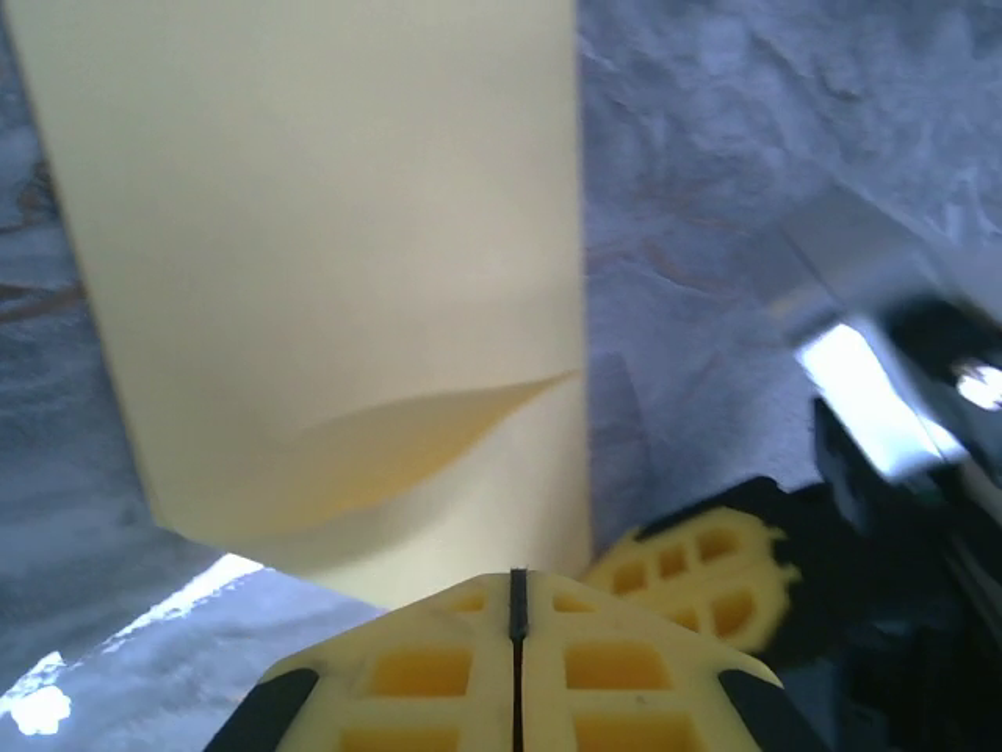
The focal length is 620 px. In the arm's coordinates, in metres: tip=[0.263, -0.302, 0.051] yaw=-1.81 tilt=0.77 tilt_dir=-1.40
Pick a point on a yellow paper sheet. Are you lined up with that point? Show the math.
Yellow paper sheet: at (318, 195)
Going straight down, the gripper lands at: (388, 529)
Offset right in the image ≈ -0.011 m
Offset up in the image ≈ 0.063 m
Image right, in the arm's axes = (cos(yaw), sin(yaw)) = (cos(-1.81), sin(-1.81)) = (-0.237, -0.972)
Image up, in the arm's axes = (-sin(yaw), cos(yaw)) = (0.972, -0.237)
Move = offset right · image right + offset up · image up = -0.011 · (-0.237, -0.972) + 0.063 · (0.972, -0.237) = (0.064, -0.004) m
Target = tip + move = (0.263, -0.302) + (0.064, -0.004) = (0.327, -0.306) m
Distance to move = √(0.064² + (-0.004)²) = 0.064 m
Lined up (within 0.02 m)? 0.064 ≥ 0.02, so no
